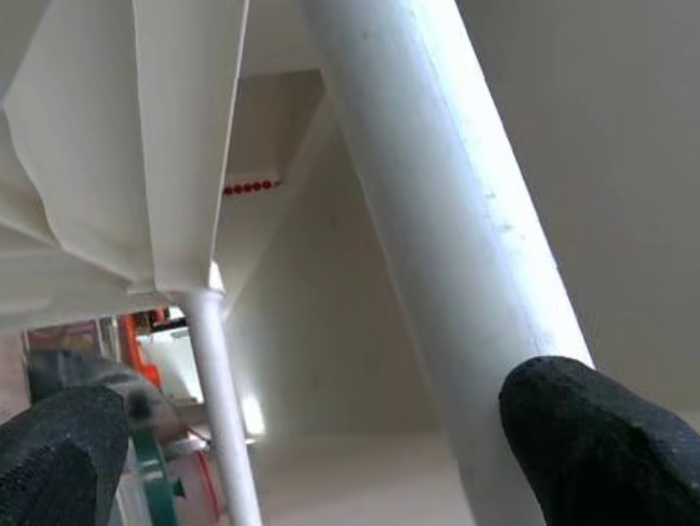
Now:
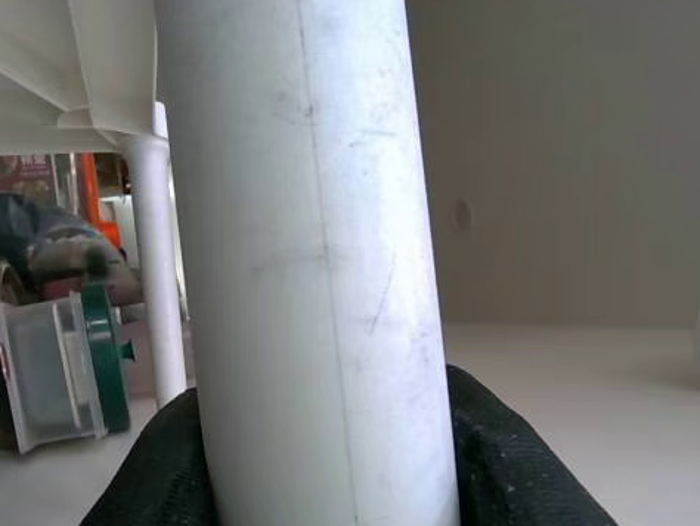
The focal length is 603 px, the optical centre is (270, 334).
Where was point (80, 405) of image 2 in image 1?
out of view
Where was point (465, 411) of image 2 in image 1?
on the gripper
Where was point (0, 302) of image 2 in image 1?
hidden
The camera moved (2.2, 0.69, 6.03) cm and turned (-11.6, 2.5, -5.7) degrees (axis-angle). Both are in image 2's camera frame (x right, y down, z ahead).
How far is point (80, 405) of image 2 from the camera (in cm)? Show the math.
In image 1: out of view, so can't triangulate
Estimated depth ≈ 102.7 cm
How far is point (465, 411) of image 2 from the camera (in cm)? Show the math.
In image 1: it moves with the camera, so can't triangulate
Estimated depth ≈ 7.0 cm
